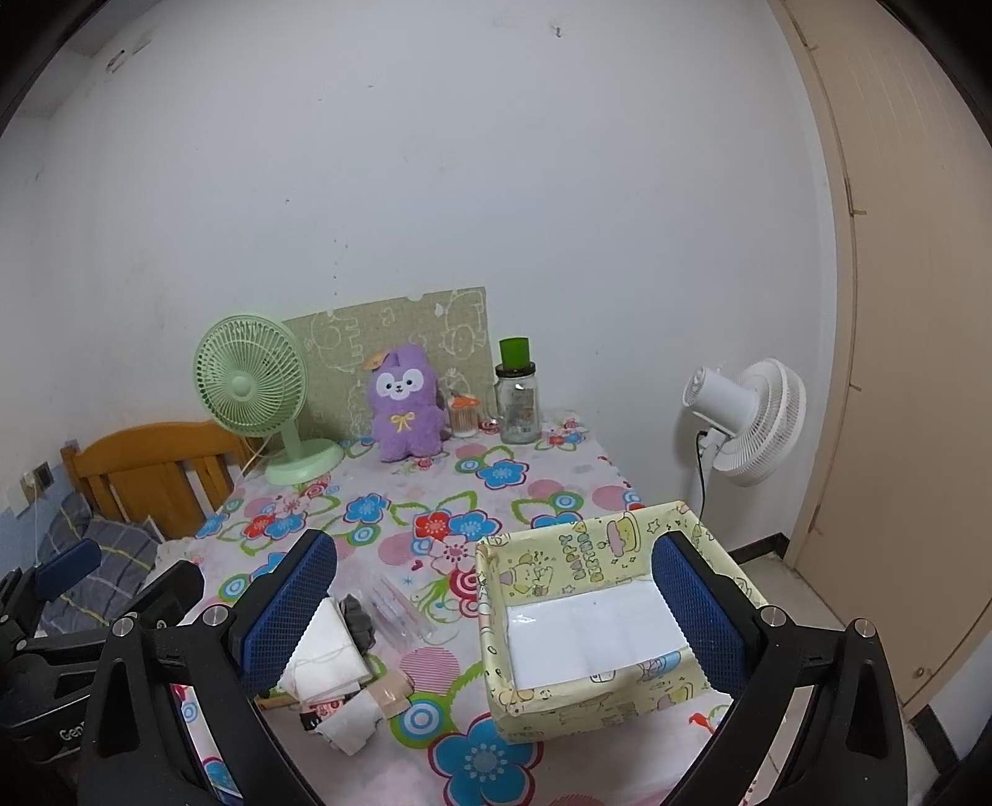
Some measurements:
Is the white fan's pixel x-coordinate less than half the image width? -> no
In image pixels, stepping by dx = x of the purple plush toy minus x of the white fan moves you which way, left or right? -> left
